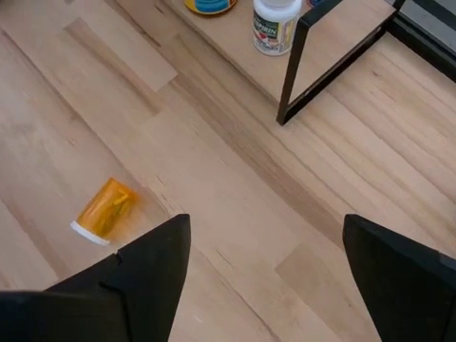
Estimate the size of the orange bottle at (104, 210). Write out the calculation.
Physical size ~ 6.8 cm
Endpoints: (87, 237), (121, 184)
Apparent size = sqrt((121 - 87)**2 + (237 - 184)**2) = 63 px
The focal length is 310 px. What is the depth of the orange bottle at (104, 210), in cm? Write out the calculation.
Depth = focal length * physical size / apparent size = 310 * 6.8 / 63 = 33.5 cm
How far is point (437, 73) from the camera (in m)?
0.411
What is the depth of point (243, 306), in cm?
34.1
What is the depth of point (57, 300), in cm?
4.1
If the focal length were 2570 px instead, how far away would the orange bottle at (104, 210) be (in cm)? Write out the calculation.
Depth = focal length * physical size / apparent size = 2570 * 6.8 / 63 = 277.4 cm
